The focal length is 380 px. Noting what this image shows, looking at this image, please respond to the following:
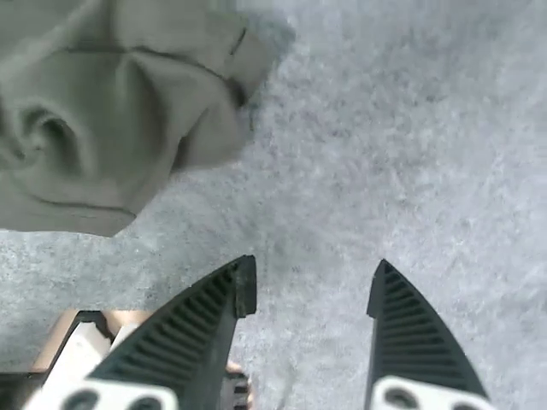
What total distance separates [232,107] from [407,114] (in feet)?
0.322

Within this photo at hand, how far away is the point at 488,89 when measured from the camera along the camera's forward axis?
0.704ft

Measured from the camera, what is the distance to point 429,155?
8.95 inches

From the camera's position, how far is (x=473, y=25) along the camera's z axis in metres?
0.202

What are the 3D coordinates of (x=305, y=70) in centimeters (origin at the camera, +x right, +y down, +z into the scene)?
(1.3, -7.2, 20.7)

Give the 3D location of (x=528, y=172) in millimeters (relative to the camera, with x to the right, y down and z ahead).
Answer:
(149, -20, 233)

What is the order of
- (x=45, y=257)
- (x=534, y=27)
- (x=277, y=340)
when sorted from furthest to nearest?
(x=277, y=340) → (x=45, y=257) → (x=534, y=27)

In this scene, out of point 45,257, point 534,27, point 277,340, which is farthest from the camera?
point 277,340

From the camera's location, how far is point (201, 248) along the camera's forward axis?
241 millimetres

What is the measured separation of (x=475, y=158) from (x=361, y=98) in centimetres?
7.9

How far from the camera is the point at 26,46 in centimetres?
18.4

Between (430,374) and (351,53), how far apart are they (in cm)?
17.0

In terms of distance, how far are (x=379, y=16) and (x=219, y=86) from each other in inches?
3.55

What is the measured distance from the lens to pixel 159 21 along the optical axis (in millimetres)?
192

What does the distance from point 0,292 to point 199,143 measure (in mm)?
164

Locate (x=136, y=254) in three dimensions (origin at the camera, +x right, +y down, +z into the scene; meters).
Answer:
(-0.090, 0.031, 0.240)

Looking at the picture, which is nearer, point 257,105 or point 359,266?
point 257,105

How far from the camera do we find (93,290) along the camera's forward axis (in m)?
0.247

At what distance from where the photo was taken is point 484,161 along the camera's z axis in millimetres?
230

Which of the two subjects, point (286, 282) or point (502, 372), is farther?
point (502, 372)

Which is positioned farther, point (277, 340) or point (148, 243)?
point (277, 340)

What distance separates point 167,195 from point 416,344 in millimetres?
174

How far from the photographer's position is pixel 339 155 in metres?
0.224
